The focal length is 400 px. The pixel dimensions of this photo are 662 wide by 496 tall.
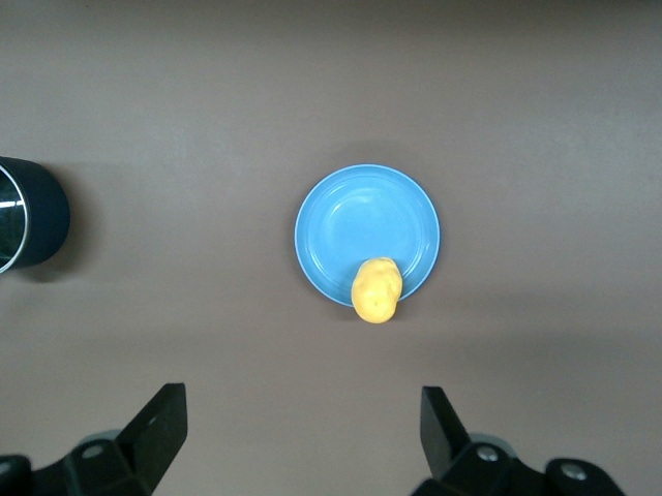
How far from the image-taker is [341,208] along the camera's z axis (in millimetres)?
570

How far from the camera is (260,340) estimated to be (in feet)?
1.975

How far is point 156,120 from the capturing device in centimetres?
58.2

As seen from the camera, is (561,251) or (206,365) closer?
(561,251)

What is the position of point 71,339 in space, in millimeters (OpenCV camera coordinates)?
(-409, 141, 620)

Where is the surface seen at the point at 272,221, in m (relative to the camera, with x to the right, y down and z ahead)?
(-0.089, -0.041, 0.585)

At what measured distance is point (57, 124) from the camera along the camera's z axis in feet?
1.941

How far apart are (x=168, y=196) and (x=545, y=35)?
0.578 metres

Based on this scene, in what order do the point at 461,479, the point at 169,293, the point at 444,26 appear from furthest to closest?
the point at 169,293 → the point at 444,26 → the point at 461,479

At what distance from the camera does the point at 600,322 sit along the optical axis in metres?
0.570

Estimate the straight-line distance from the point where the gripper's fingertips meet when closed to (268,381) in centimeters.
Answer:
47.3

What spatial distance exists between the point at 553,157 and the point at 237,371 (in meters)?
0.554

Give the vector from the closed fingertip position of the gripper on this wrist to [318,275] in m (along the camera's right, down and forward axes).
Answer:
(-0.011, -0.023, 0.407)

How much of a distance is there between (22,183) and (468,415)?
2.279 feet

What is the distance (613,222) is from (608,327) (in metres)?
0.150

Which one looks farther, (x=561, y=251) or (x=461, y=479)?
(x=561, y=251)

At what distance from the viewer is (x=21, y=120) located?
59.4cm

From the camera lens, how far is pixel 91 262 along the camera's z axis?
23.92 inches

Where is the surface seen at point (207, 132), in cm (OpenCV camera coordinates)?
(-18.3, -17.0, 58.0)

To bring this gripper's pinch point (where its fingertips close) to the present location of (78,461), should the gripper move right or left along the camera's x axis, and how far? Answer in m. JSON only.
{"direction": "left", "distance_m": 0.054}

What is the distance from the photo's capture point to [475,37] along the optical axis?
0.545 metres

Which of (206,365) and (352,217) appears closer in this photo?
(352,217)

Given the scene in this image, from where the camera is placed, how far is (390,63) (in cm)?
55.5

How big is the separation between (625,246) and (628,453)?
1.003 ft

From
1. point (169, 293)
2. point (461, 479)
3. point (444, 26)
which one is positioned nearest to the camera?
point (461, 479)

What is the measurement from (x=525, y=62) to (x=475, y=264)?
0.286 meters

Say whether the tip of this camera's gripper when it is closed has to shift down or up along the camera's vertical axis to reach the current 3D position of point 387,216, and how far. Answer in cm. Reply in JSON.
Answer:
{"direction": "up", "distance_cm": 10.7}
